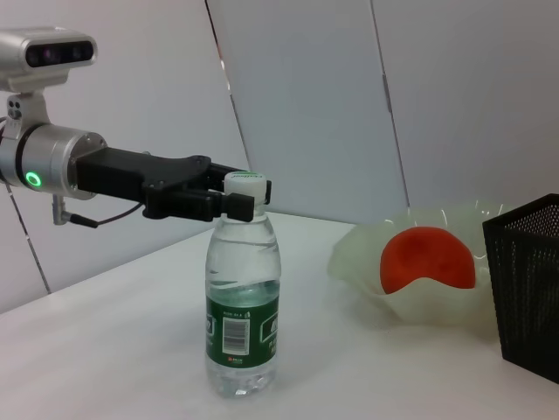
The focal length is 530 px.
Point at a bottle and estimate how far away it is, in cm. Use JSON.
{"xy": [243, 266], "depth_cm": 39.5}
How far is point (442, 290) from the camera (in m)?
0.42
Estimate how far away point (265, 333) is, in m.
0.41
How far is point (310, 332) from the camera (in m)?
0.51
